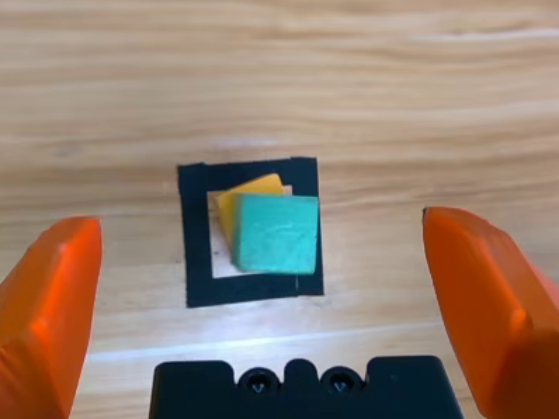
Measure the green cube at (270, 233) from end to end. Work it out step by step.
Real span ≈ 4.2 cm
Edges: (234, 231), (316, 236)
Span in pixels = sqrt((316 - 234)^2 + (236 - 231)^2) = 82 px
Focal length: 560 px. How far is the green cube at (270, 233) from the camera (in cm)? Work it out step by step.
Distance from the camera = focal length * real span / span in pixels = 560 * 4.2 / 82 = 28.7 cm
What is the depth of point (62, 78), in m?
0.391
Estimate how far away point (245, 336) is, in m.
0.404
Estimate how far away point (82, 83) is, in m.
0.392
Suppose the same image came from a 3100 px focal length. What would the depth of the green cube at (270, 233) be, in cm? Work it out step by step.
Distance from the camera = focal length * real span / span in pixels = 3100 * 4.2 / 82 = 158.8 cm
